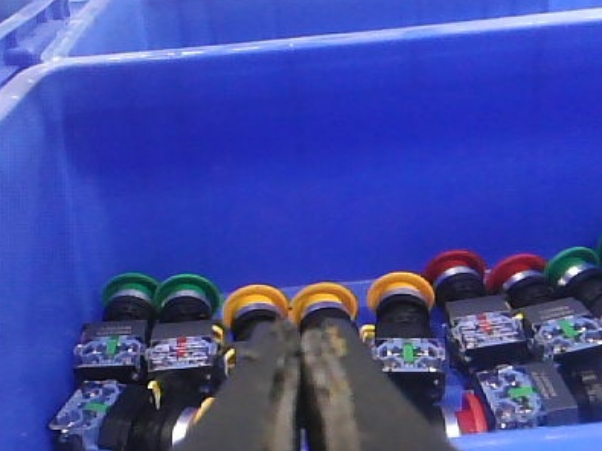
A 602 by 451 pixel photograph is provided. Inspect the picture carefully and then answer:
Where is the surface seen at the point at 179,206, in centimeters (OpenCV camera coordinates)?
(-7.2, -1.1, 44.2)

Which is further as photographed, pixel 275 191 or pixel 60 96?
pixel 275 191

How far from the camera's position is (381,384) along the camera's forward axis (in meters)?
0.095

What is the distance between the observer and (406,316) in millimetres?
402

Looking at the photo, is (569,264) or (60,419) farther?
(569,264)

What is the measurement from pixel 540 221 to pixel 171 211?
22.4 centimetres

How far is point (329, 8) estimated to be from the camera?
69.6 centimetres

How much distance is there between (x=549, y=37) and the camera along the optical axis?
413mm

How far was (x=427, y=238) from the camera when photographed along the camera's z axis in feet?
1.520

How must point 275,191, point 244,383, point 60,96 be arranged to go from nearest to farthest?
point 244,383 < point 60,96 < point 275,191

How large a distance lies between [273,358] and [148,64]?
1.084 feet

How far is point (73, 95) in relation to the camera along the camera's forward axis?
0.408m

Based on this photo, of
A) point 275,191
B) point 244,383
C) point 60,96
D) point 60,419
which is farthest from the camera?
point 275,191

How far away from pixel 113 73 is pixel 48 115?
41mm

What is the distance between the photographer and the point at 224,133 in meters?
0.425

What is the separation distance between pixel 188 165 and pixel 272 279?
92 millimetres

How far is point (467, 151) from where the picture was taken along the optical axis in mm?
440

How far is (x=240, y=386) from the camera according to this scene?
96mm

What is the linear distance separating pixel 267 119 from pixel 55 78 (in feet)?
0.380

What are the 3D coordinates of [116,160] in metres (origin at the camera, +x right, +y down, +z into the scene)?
(-0.105, -0.037, 0.426)

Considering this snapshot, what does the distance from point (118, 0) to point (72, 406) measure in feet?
1.224

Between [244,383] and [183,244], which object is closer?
[244,383]

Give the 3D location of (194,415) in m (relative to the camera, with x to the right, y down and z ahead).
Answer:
(-0.048, 0.085, 0.341)
